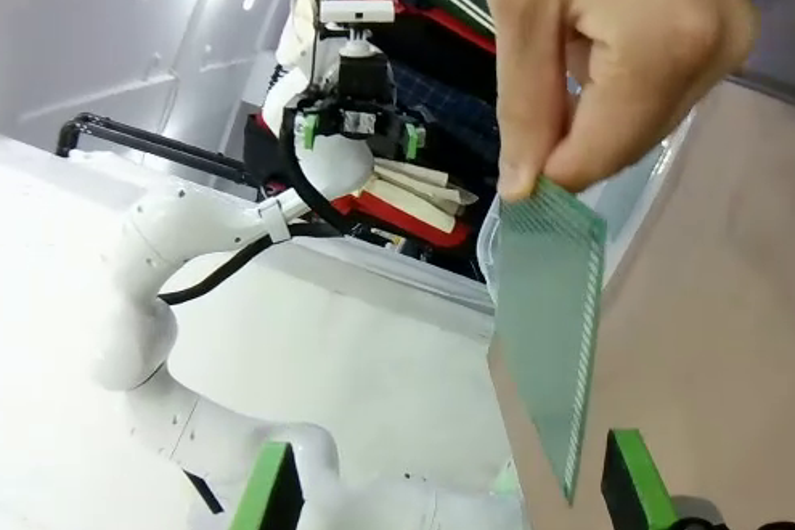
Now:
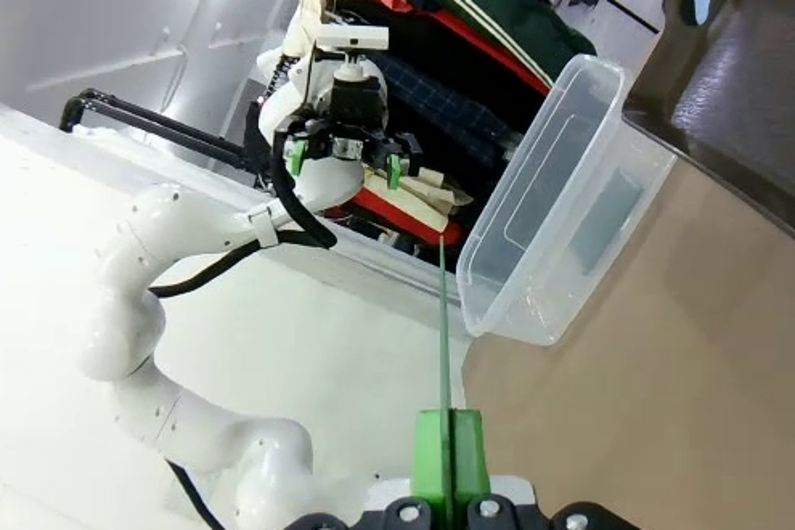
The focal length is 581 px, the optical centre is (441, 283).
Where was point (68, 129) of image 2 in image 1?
[65, 154]
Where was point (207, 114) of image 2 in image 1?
[203, 141]
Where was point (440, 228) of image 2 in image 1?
[448, 229]
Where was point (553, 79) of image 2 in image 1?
hidden
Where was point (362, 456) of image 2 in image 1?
[383, 466]
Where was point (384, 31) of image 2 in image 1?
[389, 4]
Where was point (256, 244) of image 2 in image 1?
[267, 240]
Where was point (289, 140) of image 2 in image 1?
[299, 115]
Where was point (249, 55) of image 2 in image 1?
[241, 78]
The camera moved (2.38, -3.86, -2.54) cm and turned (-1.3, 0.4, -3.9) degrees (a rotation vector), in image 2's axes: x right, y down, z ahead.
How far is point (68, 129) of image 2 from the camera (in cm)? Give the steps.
In image 1: (65, 154)
Lens distortion: too large to triangulate
Depth by eye ≈ 182.8 cm
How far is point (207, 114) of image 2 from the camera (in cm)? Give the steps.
In image 1: (203, 141)
Lens distortion: too large to triangulate
Depth by eye ≈ 478.1 cm
